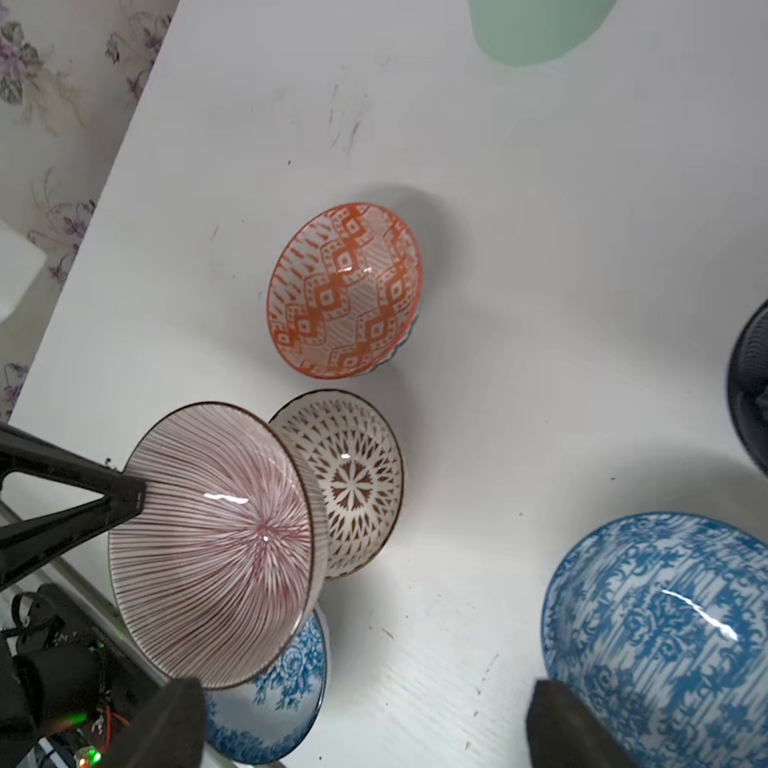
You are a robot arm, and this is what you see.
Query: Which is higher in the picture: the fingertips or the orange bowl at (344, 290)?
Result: the orange bowl at (344, 290)
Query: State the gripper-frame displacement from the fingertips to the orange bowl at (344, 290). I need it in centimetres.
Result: 1.0 centimeters to the left, then 0.2 centimeters up, then 32.3 centimeters forward
